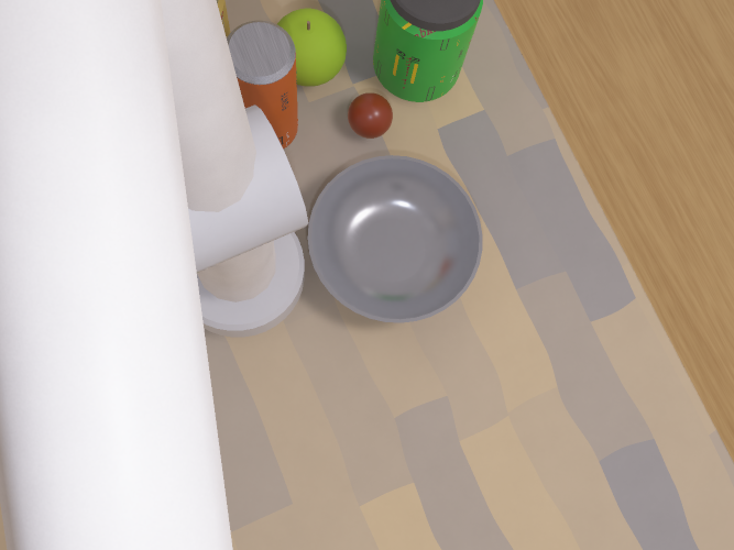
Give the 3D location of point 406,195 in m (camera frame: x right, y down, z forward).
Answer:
(0.035, -0.070, 0.735)

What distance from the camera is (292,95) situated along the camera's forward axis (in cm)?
66.8

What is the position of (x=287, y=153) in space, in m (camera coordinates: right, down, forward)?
(-0.070, -0.108, 0.750)

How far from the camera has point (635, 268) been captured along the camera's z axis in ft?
4.67

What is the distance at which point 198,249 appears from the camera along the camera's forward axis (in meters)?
0.50

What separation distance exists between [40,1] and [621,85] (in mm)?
1431

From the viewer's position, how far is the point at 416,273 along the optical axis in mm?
724

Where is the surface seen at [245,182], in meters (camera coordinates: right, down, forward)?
(-0.070, -0.054, 0.490)

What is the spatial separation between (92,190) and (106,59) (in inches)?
1.41

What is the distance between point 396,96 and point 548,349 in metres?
0.26

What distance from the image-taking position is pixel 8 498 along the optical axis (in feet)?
0.78

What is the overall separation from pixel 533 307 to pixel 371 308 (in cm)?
14.4

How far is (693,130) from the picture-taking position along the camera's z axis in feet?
4.93

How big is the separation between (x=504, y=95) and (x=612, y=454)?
1.108ft

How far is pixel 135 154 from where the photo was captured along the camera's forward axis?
236 mm

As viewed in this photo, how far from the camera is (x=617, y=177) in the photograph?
4.814 feet

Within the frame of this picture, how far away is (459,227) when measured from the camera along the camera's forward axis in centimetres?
72.0
